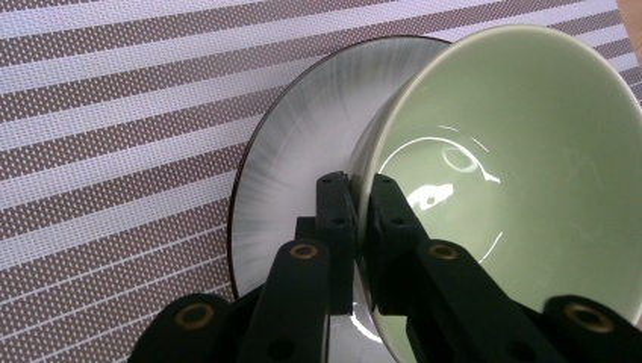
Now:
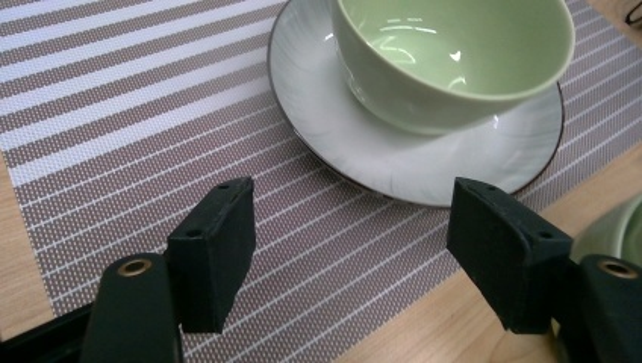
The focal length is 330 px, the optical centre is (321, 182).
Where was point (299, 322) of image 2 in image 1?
out of view
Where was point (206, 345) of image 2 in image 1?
out of view
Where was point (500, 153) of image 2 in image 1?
hidden
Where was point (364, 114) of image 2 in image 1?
hidden
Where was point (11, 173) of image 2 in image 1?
out of view
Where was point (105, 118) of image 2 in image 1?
out of view
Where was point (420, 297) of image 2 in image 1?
out of view
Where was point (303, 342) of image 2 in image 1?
out of view
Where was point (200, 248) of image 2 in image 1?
on the gripper
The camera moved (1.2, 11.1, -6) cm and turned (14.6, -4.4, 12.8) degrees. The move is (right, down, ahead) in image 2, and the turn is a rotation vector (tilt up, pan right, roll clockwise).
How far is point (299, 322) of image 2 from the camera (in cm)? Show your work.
In image 1: out of view, so can't triangulate
Depth ≈ 15.9 cm
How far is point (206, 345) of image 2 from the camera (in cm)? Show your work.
In image 1: out of view, so can't triangulate
Depth ≈ 14.9 cm
